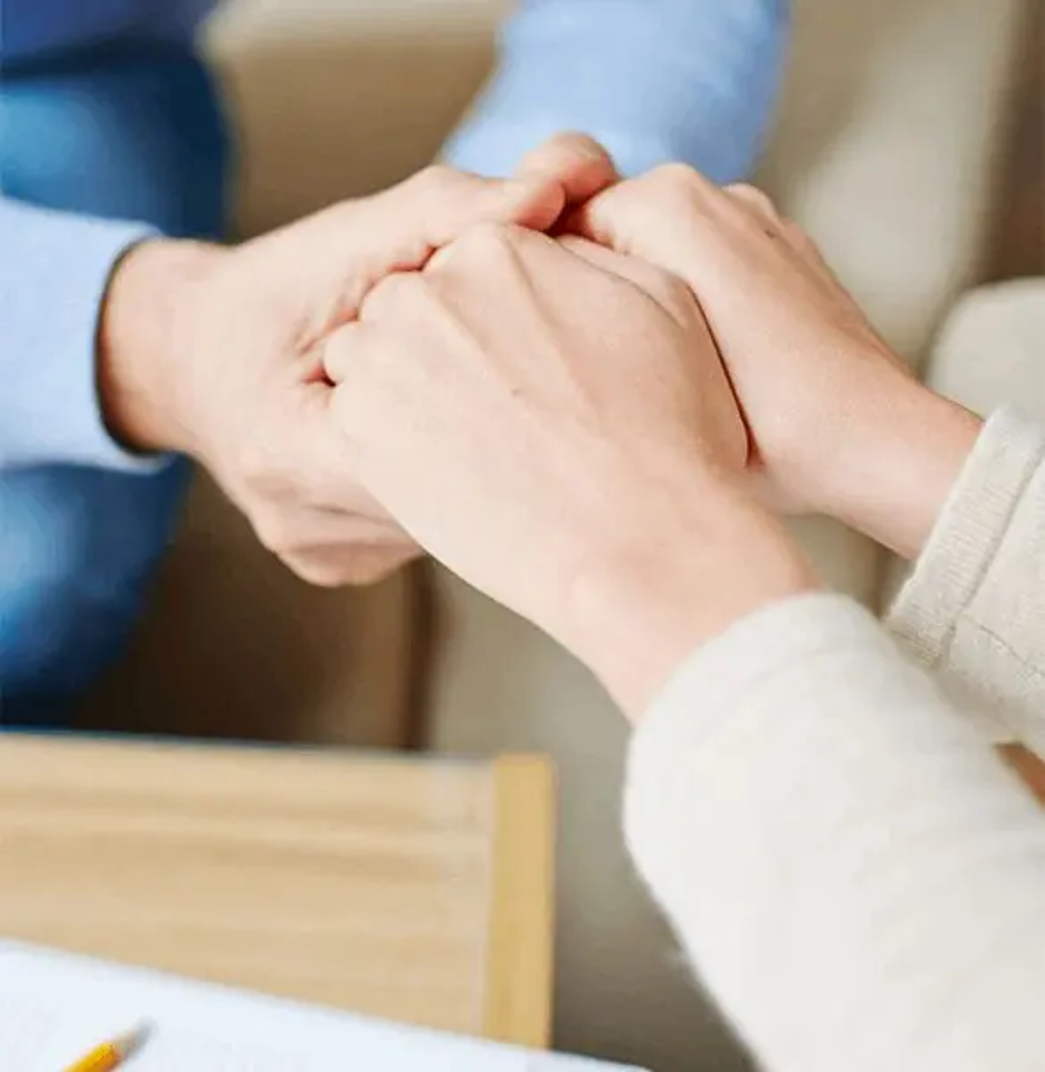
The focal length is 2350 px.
Prompt: which one is more distant the surface at (x=204, y=356) or the sweater cuff at (x=733, y=711)
Use a full sentence.
Response: Of the surface at (x=204, y=356) and the sweater cuff at (x=733, y=711), the camera is farther from the surface at (x=204, y=356).

Prompt: From the camera, how far is the surface at (x=370, y=544)? Use a full sentence.
Response: Relative to the camera, the surface at (x=370, y=544) sits at a depth of 96.3 cm.

Prompt: What's the camera's distance to the surface at (x=199, y=853)? Use a full sentence.
Response: The surface at (x=199, y=853) sits 90.7 cm from the camera.

Prompt: Depth estimate for the surface at (x=293, y=501), please. Use a full sentence.
Response: The z-distance from the camera to the surface at (x=293, y=501) is 94.7 cm.

Prompt: Please determine how far apart the sweater cuff at (x=733, y=711) and the surface at (x=204, y=356) are. Use a full sentence.
Response: The distance of the sweater cuff at (x=733, y=711) from the surface at (x=204, y=356) is about 35.5 cm.

